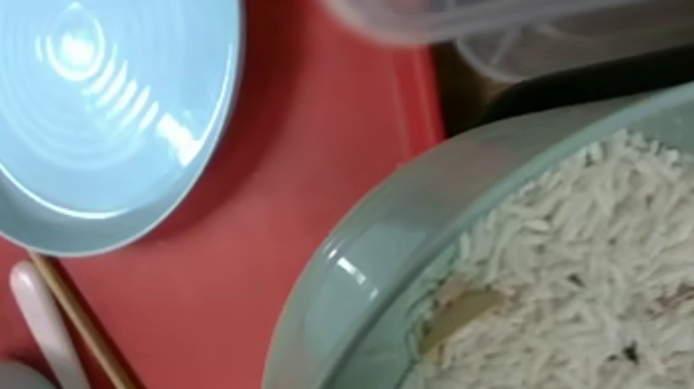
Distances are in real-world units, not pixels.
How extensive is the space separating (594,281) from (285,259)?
0.130m

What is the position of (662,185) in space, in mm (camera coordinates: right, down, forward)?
(64, -2, 143)

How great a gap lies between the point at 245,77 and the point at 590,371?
0.160 metres

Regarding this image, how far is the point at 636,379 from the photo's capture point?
5.97 inches

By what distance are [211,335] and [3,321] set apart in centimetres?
12.9

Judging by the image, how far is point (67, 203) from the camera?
0.925 ft

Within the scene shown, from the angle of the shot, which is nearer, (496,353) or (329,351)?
(329,351)

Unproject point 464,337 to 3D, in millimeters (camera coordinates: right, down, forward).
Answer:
(25, 31, 145)

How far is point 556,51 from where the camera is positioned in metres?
0.210

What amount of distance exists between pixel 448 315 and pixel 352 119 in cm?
11.0

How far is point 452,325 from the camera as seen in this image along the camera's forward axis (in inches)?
5.68

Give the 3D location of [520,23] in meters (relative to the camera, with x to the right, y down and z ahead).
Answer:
(0.053, -0.053, 0.212)

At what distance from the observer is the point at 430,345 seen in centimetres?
14.4

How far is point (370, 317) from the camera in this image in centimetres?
8.2

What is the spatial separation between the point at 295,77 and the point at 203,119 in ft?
0.126

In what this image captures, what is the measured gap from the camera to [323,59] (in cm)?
23.8

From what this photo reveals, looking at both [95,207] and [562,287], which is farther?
[95,207]

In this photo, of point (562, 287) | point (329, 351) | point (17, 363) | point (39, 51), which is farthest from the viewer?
point (17, 363)

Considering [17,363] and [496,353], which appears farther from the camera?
[17,363]

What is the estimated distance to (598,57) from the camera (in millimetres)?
206

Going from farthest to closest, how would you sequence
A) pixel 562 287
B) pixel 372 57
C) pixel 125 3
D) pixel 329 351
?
1. pixel 125 3
2. pixel 372 57
3. pixel 562 287
4. pixel 329 351

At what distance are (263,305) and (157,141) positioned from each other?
80mm

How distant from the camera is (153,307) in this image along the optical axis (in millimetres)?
278
